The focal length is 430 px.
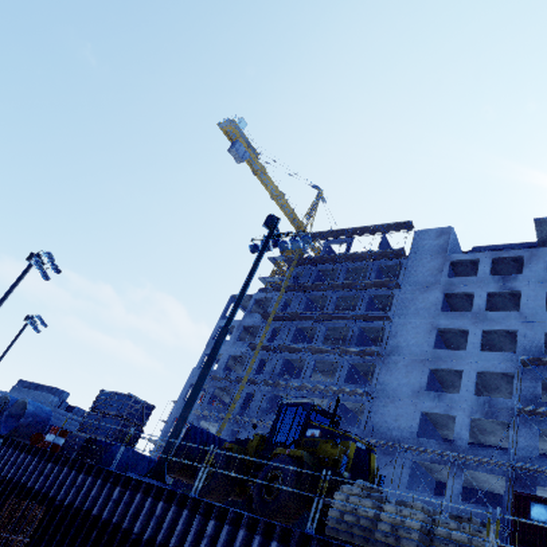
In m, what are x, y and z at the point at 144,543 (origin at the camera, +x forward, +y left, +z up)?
(11.52, 3.32, -7.17)

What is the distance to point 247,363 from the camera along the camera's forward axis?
48.2m

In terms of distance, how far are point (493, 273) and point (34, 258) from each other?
3948cm

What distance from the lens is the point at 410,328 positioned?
39.1 meters

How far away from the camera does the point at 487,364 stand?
1289 inches

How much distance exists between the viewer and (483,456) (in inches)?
1132

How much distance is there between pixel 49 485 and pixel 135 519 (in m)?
4.59

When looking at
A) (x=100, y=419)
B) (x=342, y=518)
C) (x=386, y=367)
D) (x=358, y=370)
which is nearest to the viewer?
(x=342, y=518)

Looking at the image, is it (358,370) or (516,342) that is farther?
(358,370)

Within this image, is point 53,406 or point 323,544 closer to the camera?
point 323,544

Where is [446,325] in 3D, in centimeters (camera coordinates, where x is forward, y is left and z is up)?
(3705, -1589, -481)

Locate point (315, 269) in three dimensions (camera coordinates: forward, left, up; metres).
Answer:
(51.90, -5.36, 0.36)

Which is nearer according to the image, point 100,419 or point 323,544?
point 323,544

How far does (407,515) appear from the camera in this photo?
29.9 feet

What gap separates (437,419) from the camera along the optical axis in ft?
116

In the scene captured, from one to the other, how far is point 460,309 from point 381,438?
16.1m

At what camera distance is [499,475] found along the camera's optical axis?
27.4 metres

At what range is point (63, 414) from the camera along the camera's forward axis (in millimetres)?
27540

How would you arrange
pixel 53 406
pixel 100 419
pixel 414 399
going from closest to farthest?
pixel 100 419
pixel 53 406
pixel 414 399

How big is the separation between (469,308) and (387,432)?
1559 centimetres

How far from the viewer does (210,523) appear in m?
10.8

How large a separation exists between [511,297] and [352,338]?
15.5 metres

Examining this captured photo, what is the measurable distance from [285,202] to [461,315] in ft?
141
